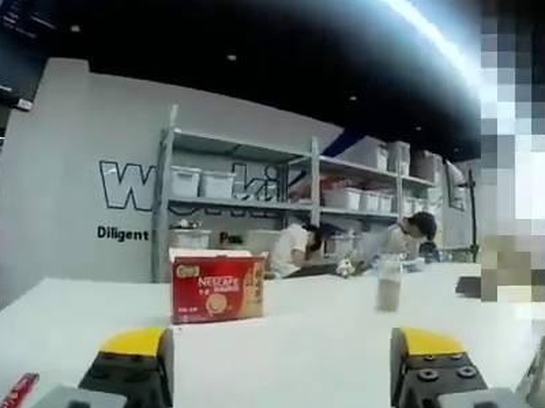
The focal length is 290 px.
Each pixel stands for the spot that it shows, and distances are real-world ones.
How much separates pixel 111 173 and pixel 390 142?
404.7cm

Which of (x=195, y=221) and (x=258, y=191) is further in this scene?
(x=258, y=191)

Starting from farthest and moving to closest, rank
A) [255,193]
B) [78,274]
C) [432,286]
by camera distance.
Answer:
1. [255,193]
2. [78,274]
3. [432,286]

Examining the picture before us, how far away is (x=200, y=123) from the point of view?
3000 mm

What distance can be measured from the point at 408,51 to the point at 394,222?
8.285 ft

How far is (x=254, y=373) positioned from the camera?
1.330ft

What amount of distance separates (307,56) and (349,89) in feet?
2.53

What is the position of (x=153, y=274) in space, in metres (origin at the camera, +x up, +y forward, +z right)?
(-0.688, 2.604, -1.179)

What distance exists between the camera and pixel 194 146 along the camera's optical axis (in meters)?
2.64

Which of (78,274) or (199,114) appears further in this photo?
(199,114)

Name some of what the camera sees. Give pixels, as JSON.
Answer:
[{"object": "red pouch", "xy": [15, 399]}]

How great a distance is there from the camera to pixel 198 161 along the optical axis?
2.92 meters

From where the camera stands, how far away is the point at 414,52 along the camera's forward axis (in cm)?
227.0

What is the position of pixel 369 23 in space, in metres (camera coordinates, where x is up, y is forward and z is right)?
(1.539, 1.990, 0.808)

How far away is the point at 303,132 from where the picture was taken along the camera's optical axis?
3.73 m

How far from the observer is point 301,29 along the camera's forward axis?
2.14m

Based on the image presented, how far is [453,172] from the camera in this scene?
193.9 cm

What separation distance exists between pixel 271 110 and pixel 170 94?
4.194ft
